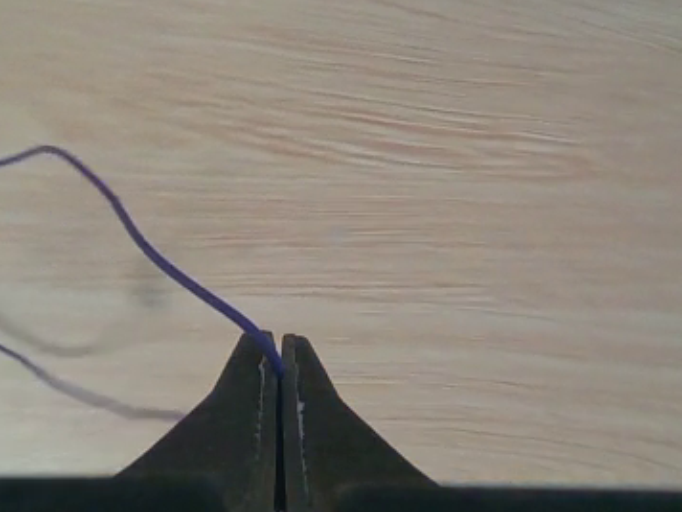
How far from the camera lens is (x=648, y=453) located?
1.191 feet

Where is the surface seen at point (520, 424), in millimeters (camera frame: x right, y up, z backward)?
(80, -75, -339)

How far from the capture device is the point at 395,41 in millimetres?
283

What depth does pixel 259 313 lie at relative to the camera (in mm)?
292

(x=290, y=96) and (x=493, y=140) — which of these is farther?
(x=493, y=140)

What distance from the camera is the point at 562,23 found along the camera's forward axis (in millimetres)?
300

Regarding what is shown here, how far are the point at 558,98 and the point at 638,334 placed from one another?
11.6cm

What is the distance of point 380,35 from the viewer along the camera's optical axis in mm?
280

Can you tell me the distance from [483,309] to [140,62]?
0.170m

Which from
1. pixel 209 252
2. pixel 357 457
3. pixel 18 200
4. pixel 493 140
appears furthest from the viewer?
pixel 493 140

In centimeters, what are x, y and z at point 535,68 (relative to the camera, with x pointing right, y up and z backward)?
(7.7, 7.5, -30.1)

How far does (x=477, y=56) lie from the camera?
11.54 inches

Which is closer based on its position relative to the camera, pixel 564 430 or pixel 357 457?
pixel 357 457

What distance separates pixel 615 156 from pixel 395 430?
14.8 cm

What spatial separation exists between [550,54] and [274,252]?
13.5cm

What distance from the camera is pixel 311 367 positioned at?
12.0 centimetres

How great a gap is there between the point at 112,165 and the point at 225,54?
57mm

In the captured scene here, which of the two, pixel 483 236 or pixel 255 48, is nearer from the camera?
pixel 255 48

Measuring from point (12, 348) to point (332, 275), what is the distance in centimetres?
12.3

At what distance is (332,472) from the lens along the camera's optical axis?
7.9 cm

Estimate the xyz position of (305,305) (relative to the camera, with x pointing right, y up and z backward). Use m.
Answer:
(-0.014, -0.020, -0.297)

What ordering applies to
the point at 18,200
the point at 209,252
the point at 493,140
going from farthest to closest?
the point at 493,140 → the point at 209,252 → the point at 18,200

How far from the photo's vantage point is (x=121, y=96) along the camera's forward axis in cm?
25.9
